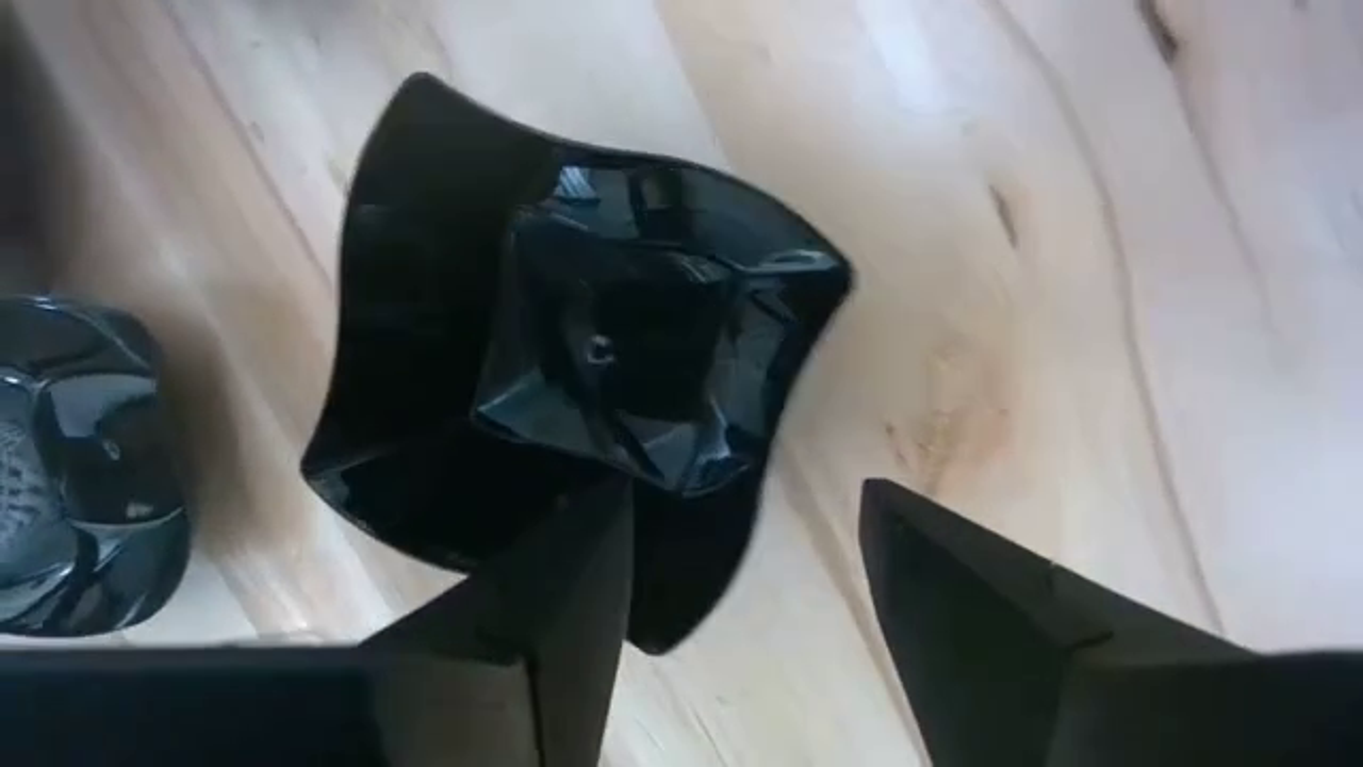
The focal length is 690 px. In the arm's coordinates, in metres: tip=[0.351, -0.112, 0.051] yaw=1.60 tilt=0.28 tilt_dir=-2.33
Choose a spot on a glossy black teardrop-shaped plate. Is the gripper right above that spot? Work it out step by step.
Glossy black teardrop-shaped plate: at (593, 295)
Where the gripper would land: (760, 470)
Offset right in the picture ≈ -0.029 m
Offset up in the picture ≈ 0.032 m
Picture right, in the arm's axes = (cos(yaw), sin(yaw)) = (cos(1.60), sin(1.60)) = (-0.029, 1.000)
Picture up, in the arm's axes = (-sin(yaw), cos(yaw)) = (-1.000, -0.029)
Move = offset right × picture right + offset up × picture up = -0.029 × (-0.029, 1.000) + 0.032 × (-1.000, -0.029) = (-0.031, -0.030) m
New position = tip + move = (0.351, -0.112) + (-0.031, -0.030) = (0.320, -0.142) m
Distance to move = √((-0.031)² + (-0.030)²) = 0.043 m
Lined up (within 0.02 m)? 0.043 ≥ 0.02, so no
